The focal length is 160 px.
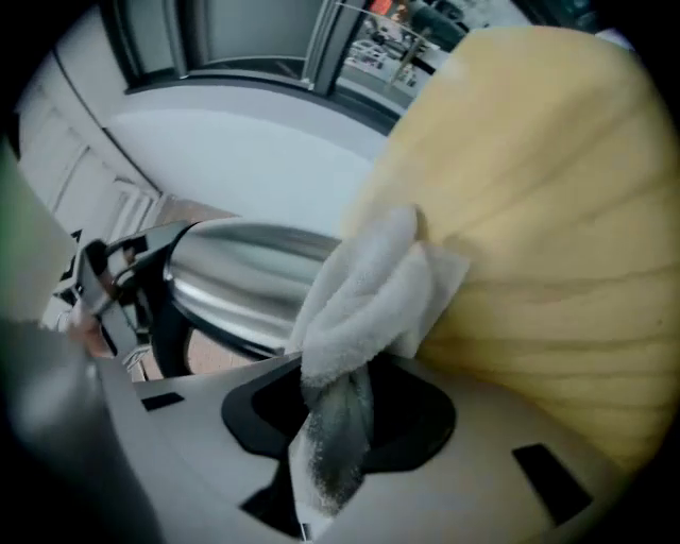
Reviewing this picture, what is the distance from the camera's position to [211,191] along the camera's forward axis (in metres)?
1.05

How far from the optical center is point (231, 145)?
23.23 inches

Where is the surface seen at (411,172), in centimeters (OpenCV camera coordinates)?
(8.6, -12.0, 16.4)

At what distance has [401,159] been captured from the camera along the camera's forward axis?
203mm

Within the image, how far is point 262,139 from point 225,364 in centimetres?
175.9

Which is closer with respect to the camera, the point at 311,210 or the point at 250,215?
the point at 311,210

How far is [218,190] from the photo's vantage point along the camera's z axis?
40.53 inches

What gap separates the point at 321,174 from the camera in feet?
2.37

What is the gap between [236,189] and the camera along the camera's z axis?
984mm

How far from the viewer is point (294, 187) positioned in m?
0.86

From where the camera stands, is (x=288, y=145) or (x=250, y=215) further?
(x=250, y=215)

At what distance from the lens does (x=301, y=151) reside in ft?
1.96

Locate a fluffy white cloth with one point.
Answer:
[361, 299]

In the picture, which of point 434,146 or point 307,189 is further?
point 307,189

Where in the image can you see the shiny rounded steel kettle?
(250,278)

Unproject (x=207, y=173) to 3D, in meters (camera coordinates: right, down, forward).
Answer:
(-0.921, -0.697, 0.830)

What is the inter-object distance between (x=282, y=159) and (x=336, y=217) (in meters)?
0.51

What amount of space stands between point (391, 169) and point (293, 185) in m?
0.78

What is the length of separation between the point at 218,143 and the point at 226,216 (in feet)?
3.08

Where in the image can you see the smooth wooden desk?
(551, 213)
